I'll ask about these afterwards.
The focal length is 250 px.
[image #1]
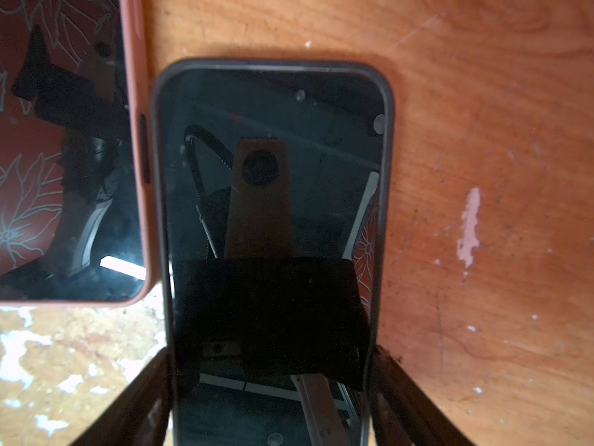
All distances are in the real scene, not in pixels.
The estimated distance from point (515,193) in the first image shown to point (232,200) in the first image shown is 11 cm.
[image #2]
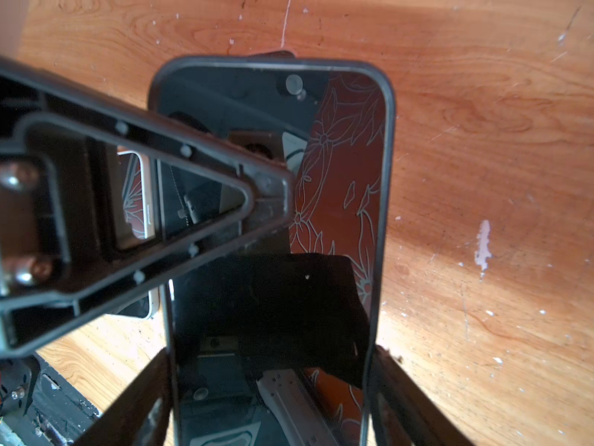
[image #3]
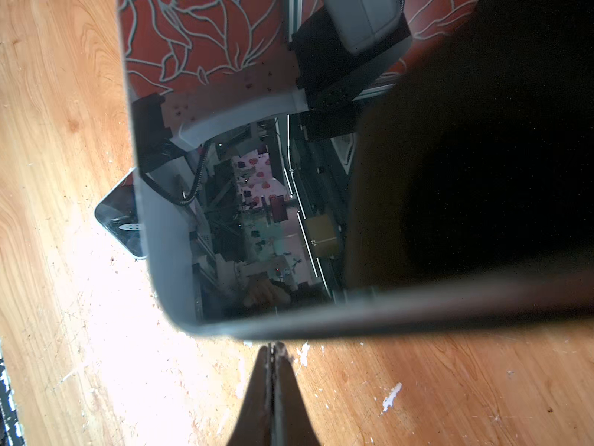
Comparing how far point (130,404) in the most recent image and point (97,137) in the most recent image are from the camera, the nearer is point (130,404) in the most recent image.
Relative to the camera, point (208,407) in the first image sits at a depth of 9 cm.
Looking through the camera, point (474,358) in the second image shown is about 17 cm away.
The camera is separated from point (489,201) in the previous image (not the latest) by 17 cm.
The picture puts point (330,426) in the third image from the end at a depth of 10 cm.
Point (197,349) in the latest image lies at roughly 23 cm from the camera.
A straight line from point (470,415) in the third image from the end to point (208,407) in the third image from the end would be 11 cm long.
